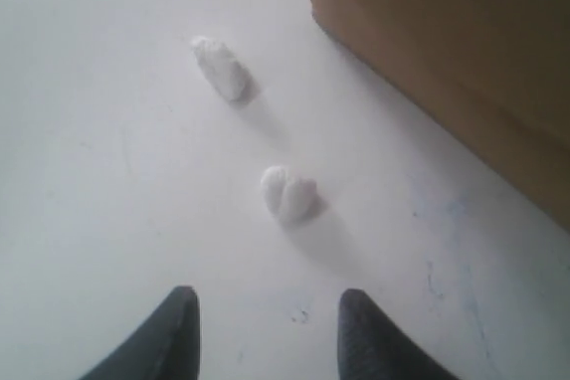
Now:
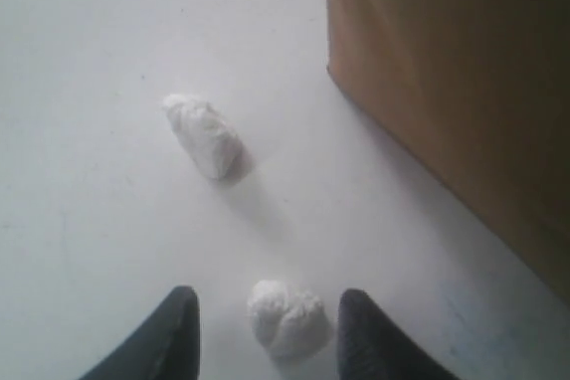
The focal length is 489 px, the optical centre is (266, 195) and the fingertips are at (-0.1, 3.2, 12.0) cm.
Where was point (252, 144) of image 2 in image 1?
[257, 74]
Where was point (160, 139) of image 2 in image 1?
[189, 72]
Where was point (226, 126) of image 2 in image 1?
[238, 59]
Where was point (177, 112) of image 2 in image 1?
[201, 49]
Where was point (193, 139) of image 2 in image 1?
[214, 68]
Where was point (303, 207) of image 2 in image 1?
[299, 117]
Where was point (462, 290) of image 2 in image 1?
[422, 172]
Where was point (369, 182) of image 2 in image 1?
[347, 97]
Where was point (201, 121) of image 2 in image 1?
[219, 52]
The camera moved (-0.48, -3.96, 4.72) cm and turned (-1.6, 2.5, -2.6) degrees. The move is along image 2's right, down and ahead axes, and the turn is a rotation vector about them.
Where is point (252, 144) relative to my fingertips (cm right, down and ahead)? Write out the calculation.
Match in image 1: (257, 74)
Lens distortion: small
Corrected for the turn = (257, 74) rotated by (1.6, -2.5, 2.6) degrees = (241, 58)
Disparity in y = 58 − 144 = -86 px
Pixels from centre = 58 − 195 = -137 px
Depth = (focal length × move down − pixels from centre × move ahead) ÷ disparity = (489 × (-3.96) − (-137) × 4.72) ÷ (-86) = (-1936.44 − (-646.64)) ÷ (-86) = -1289.8 ÷ (-86) = 15.0 cm
Right of the camera = (x − centre x) × depth ÷ focal length = (252 − 266) × 15.0 ÷ 489 = -0.4 cm
Down from the camera = (y − centre y) × depth ÷ focal length = (144 − 195) × 15.0 ÷ 489 = -1.6 cm
Offset = (right, down, depth) − fingertips = (-0.4, -1.6, 15.0) − (-0.1, 3.2, 12.0) = (-0.3, -4.8, 3.0) cm
Between the fingers? no
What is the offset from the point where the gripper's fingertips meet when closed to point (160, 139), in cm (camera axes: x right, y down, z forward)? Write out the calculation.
Match in image 1: (189, 72)
Lens distortion: small
Corrected for the turn = (189, 72) rotated by (1.6, -2.5, 2.6) degrees = (172, 52)
Disparity in y = 52 − 139 = -87 px
Pixels from centre = 52 − 195 = -143 px
Depth = (focal length × move down − pixels from centre × move ahead) ÷ disparity = (489 × (-3.96) − (-143) × 4.72) ÷ (-87) = (-1936.44 − (-674.96)) ÷ (-87) = -1261.48 ÷ (-87) = 14.5 cm
Right of the camera = (x − centre x) × depth ÷ focal length = (160 − 266) × 14.5 ÷ 489 = -3.1 cm
Down from the camera = (y − centre y) × depth ÷ focal length = (139 − 195) × 14.5 ÷ 489 = -1.7 cm
Offset = (right, down, depth) − fingertips = (-3.1, -1.7, 14.5) − (-0.1, 3.2, 12.0) = (-3.0, -4.9, 2.5) cm
Between the fingers? no
